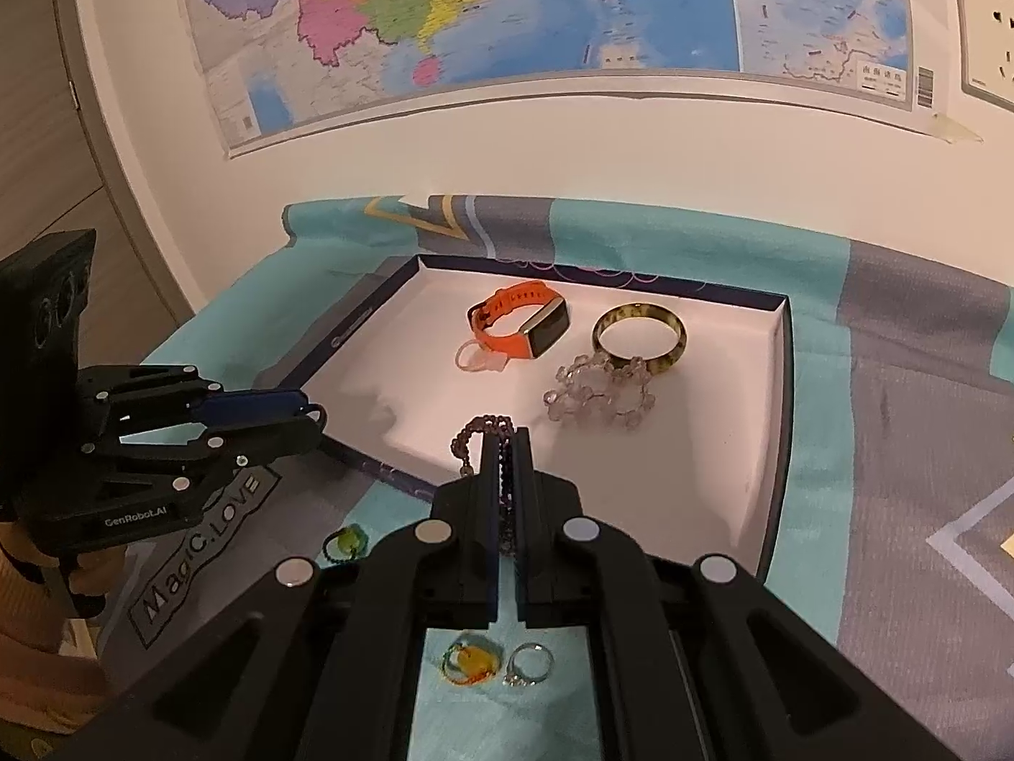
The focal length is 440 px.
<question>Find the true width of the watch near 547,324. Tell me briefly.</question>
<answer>The breadth of the watch near 547,324 is about 6cm.</answer>
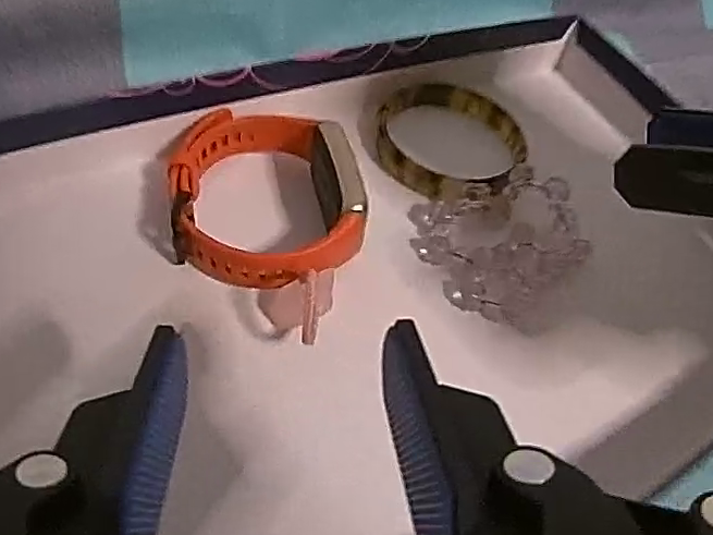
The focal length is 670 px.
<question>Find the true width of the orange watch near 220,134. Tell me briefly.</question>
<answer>The breadth of the orange watch near 220,134 is about 6cm.</answer>
